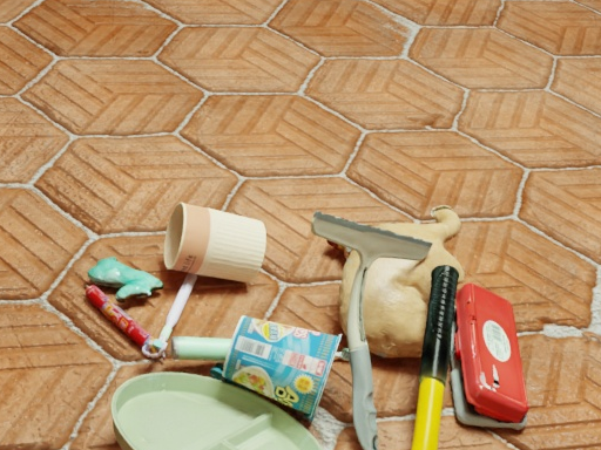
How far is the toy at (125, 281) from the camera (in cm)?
129.1
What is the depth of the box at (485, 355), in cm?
125.3
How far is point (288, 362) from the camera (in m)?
1.10
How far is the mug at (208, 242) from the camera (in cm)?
132.6
